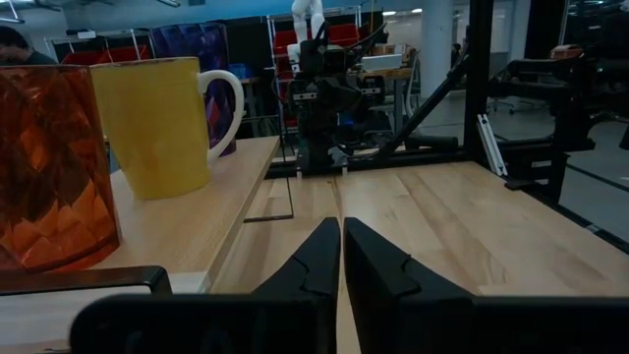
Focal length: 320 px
Is pixel (100, 128) less than 40cm out from the lens? Yes.
Please compute the straight-line distance between pixel (100, 128) and pixel (398, 75). Roughly is fine. Reply in plain English. The actual distance between pixel (100, 128) and pixel (398, 75) is close to 276cm.
What's the camera depth reading for pixel (577, 280)? Roughly is fine. Reply in plain English. Pixel (577, 280) is at a depth of 36cm.
Depth ordering question: pixel (408, 76) in front of pixel (286, 274) relative to the camera? No.
What's the distance from my viewpoint to pixel (58, 239)? Roughly is fine. Reply in plain English. The distance from the camera to pixel (58, 239) comes out to 18cm.
If I drew a straight line from pixel (365, 250) to pixel (408, 76), how long would it be? Roughly is fine. Reply in plain English. The straight-line distance between pixel (365, 250) and pixel (408, 76) is 292cm.
